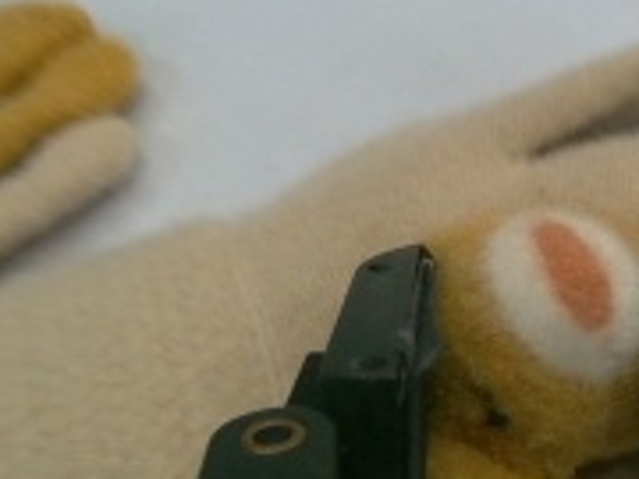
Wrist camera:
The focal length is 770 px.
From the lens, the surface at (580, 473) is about 8.4 centimetres away.
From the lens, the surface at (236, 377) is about 9.3 centimetres away.
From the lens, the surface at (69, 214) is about 15.9 centimetres away.
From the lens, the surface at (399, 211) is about 10.1 centimetres away.
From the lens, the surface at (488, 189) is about 10.1 centimetres away.
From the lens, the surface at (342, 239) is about 10.0 centimetres away.
